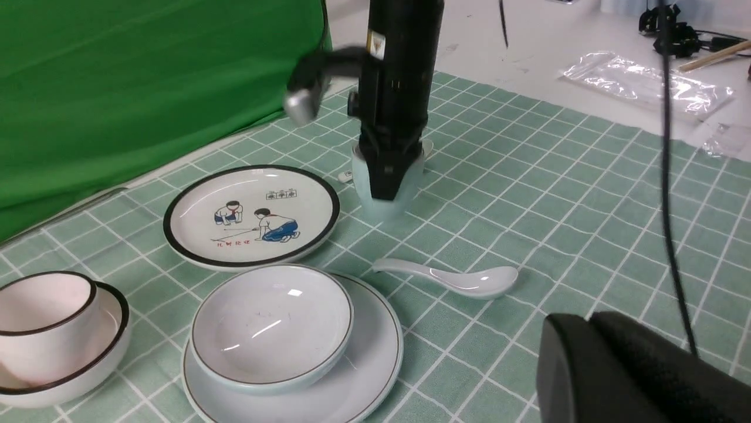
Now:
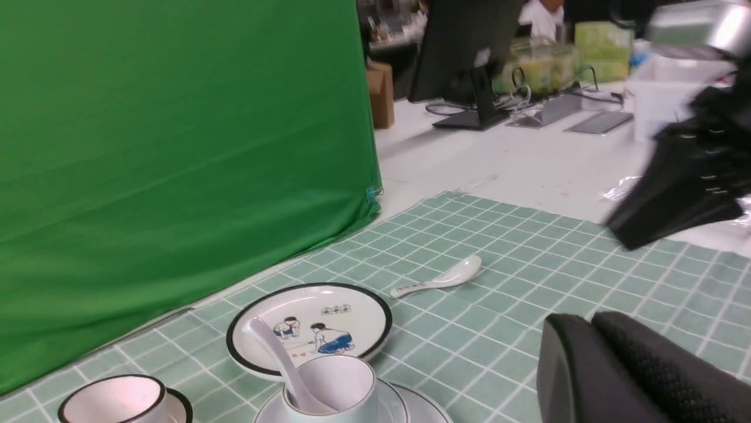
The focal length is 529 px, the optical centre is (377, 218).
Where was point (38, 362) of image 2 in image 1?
out of view
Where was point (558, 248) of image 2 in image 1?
[511, 131]
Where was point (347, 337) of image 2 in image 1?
[293, 224]
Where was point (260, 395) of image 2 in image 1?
[201, 284]
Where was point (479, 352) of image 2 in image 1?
[425, 241]
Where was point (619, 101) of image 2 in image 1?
out of view
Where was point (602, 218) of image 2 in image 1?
[558, 98]
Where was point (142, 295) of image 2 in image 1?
[67, 175]
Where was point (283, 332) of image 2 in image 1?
[225, 218]
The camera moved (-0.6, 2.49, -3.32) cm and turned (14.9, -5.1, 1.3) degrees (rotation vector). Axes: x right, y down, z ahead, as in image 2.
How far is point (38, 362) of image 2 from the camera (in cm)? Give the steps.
In image 1: out of view, so can't triangulate
Depth by eye ~ 58.6 cm
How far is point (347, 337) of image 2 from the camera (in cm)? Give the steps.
In image 1: (293, 224)
Lens distortion: small
Corrected for the turn = (293, 224) rotated by (-14.9, 5.1, -1.3) degrees = (340, 366)
Disparity in y = 366 - 337 = 29 px
Pixels from centre = 366 - 218 = 148 px
Depth = (focal length * move down - pixels from centre * move ahead) / disparity = (529 * 2.49 - 148 * (-3.32)) / 29 = (1317.21 - (-491.36)) / 29 = 1808.57 / 29 = 62.4 cm
